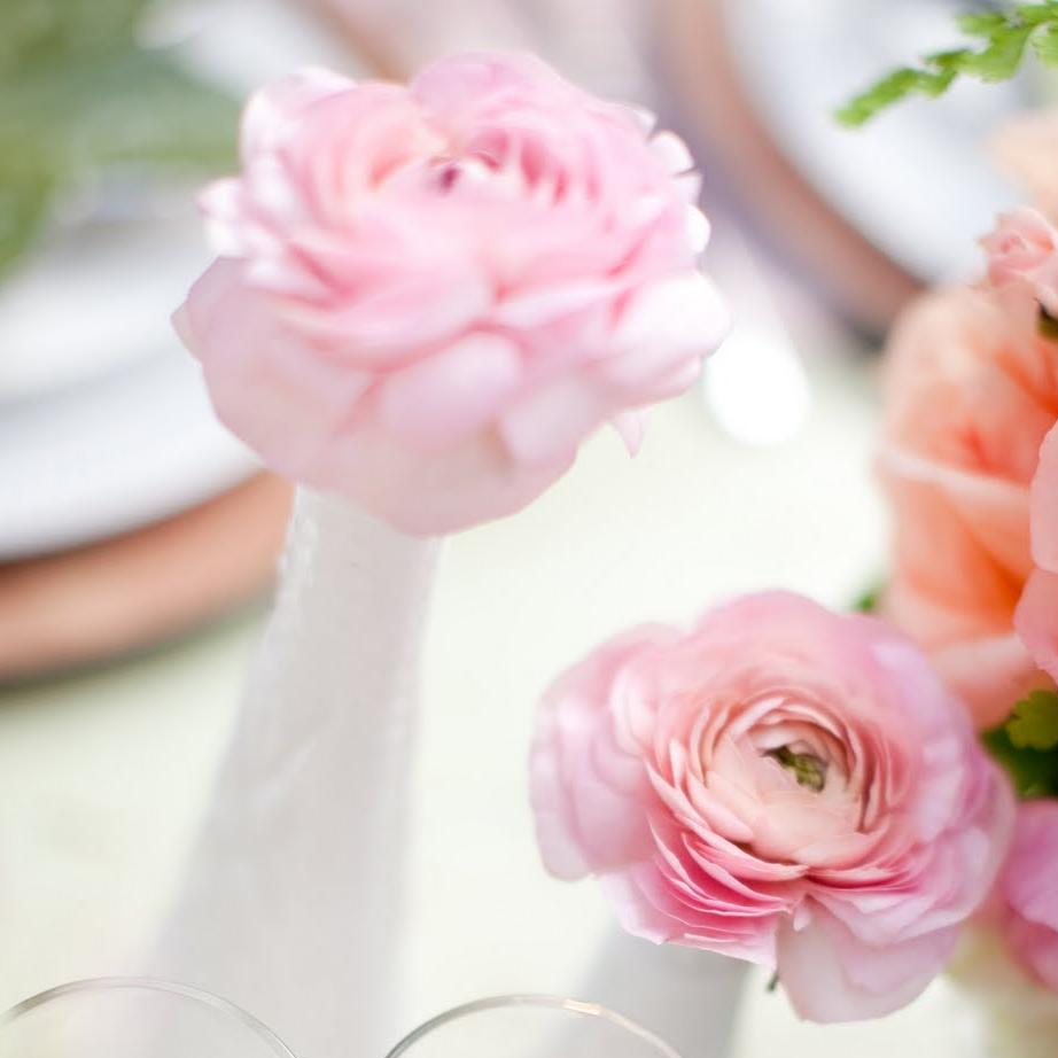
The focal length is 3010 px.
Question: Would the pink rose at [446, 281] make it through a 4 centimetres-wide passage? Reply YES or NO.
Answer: NO

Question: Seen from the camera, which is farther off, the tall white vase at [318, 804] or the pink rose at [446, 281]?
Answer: The tall white vase is farther.

